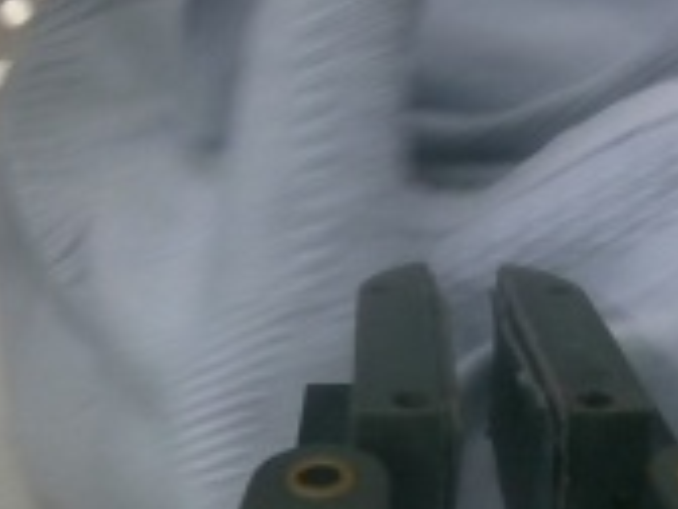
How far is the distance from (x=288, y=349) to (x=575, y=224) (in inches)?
1.75

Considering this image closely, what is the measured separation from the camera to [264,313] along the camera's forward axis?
4.82 inches

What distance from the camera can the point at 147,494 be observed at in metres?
0.16

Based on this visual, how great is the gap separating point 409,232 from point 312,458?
0.188 ft

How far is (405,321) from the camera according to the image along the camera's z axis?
0.09 m

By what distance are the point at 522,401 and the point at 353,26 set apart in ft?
0.21

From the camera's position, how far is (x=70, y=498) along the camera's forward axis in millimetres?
188

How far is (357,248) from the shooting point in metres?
0.12

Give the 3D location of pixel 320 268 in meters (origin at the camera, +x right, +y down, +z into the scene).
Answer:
(-0.002, 0.002, 0.120)

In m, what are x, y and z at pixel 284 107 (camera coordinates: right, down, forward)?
(-0.007, -0.021, 0.125)

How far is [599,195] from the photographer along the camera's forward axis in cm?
12.6

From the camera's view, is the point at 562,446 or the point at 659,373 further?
the point at 659,373

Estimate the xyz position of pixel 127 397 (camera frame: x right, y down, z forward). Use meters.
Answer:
(-0.038, 0.026, 0.162)

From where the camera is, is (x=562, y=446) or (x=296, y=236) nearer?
(x=562, y=446)

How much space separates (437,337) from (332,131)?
4.2 centimetres

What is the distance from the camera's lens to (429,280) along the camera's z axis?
109 millimetres

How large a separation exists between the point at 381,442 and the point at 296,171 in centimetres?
5.6

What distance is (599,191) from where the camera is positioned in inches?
4.98

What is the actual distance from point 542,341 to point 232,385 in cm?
5.2

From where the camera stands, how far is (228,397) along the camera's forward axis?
4.86 inches
